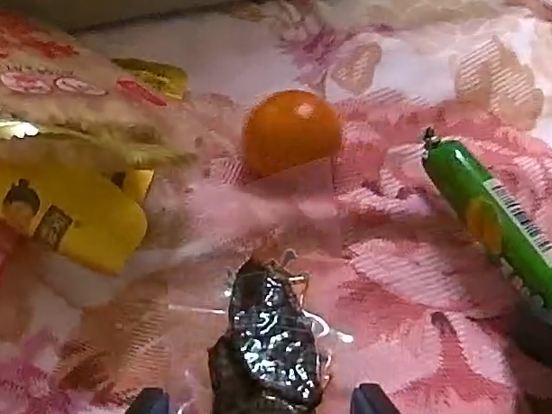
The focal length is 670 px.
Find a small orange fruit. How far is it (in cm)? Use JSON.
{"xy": [292, 126], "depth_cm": 21.7}
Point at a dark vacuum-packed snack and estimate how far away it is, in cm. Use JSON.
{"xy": [262, 363], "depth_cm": 15.1}
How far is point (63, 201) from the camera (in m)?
0.188
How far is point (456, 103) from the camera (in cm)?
25.3
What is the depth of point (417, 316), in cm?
20.4
